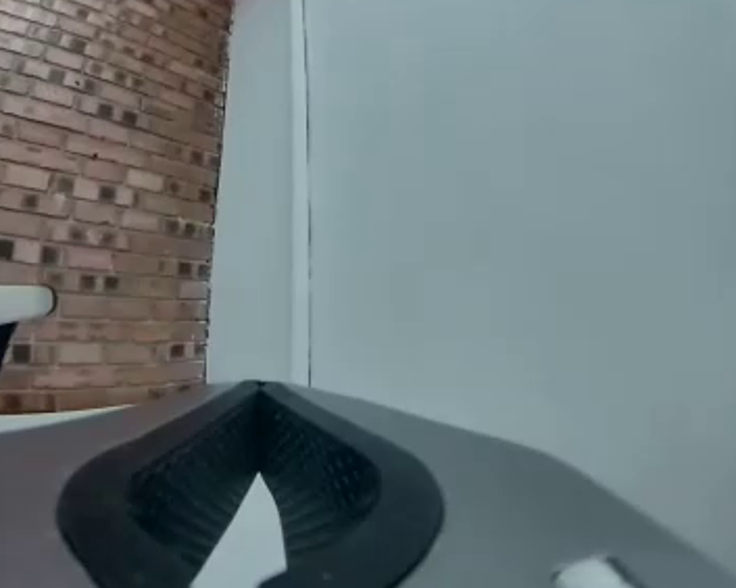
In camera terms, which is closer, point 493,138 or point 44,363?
point 493,138

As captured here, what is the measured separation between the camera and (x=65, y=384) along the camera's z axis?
53.1cm

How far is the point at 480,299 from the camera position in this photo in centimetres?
47.1

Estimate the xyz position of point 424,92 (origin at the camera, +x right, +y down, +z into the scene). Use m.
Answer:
(0.118, -0.342, 0.500)

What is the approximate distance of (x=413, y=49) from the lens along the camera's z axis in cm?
50.1

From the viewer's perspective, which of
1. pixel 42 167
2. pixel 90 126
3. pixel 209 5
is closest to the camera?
pixel 42 167

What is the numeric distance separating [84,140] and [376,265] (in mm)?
778

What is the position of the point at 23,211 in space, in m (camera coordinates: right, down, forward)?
(-0.755, -0.150, 0.412)

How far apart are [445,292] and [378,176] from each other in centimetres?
23.6

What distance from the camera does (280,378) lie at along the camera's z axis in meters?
0.685

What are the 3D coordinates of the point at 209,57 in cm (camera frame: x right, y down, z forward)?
(-50.4, -81.9, 79.3)

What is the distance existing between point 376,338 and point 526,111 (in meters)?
0.424

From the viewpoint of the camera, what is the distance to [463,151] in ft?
1.553

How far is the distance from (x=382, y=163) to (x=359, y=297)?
24.5cm

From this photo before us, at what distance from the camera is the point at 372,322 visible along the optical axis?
56.9 centimetres

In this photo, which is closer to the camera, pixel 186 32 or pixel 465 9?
pixel 465 9

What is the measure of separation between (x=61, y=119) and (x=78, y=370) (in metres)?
0.649

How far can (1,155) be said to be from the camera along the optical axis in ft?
1.117

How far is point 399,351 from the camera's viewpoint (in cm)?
54.1

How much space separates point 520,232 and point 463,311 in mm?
135

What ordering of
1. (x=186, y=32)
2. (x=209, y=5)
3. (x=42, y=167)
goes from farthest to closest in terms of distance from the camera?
(x=209, y=5), (x=186, y=32), (x=42, y=167)

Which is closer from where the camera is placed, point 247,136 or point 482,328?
point 482,328

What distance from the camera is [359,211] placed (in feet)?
1.909
